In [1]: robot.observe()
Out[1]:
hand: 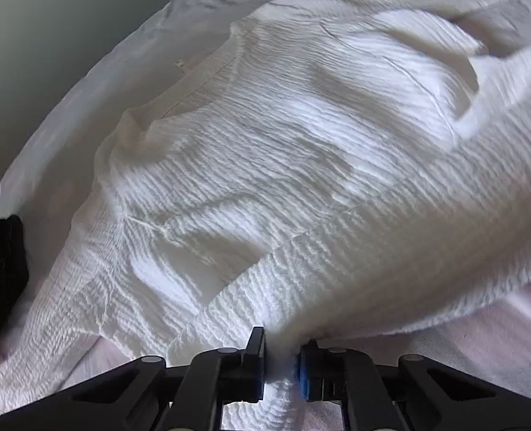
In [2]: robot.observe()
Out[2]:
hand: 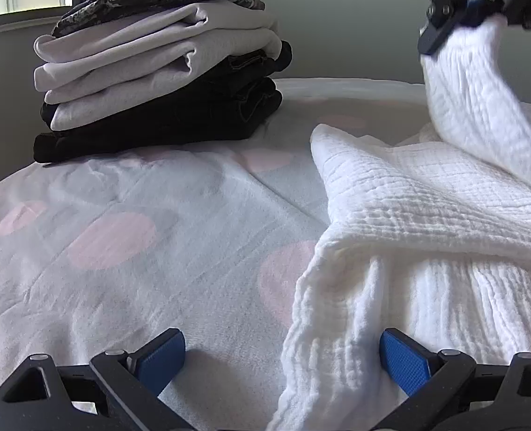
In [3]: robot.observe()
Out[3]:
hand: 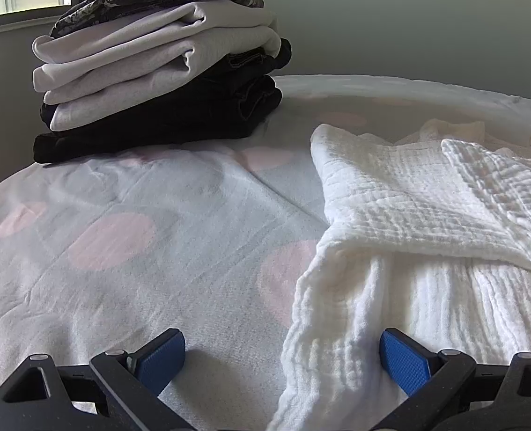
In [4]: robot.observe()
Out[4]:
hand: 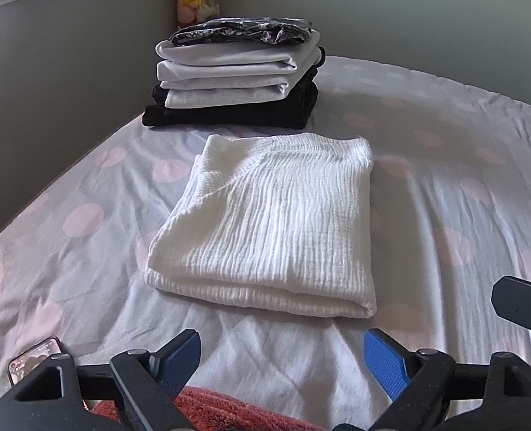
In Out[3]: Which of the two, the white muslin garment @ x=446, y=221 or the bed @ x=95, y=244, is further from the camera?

The bed

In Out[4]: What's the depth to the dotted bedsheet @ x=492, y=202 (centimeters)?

50.7 cm

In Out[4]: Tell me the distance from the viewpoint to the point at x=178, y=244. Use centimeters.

36.3 cm

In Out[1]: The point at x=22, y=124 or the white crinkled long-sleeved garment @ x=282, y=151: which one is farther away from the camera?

The point at x=22, y=124

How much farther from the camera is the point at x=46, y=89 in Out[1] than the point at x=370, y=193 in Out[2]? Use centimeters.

124.5 cm

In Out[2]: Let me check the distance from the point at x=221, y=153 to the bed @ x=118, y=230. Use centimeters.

16.0 cm

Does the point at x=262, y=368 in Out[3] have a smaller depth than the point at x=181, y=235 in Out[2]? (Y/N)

Y

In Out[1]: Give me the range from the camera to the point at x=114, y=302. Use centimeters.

28.5 cm

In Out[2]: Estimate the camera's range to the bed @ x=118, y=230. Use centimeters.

24.7 cm

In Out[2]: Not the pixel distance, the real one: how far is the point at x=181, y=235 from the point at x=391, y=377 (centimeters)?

16.5 cm

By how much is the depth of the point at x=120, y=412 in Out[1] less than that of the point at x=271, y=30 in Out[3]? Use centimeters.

43.3 cm

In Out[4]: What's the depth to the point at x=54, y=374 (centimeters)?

7.9 cm

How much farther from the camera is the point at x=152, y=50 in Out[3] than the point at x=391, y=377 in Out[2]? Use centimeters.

20.5 cm

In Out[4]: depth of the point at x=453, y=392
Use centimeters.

8.0 cm

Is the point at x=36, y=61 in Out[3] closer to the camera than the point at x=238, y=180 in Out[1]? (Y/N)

N

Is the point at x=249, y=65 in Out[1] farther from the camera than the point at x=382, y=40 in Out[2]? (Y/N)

N

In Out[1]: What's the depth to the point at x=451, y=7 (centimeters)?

31.7 cm

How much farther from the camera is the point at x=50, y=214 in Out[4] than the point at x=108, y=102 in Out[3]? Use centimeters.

11.2 cm

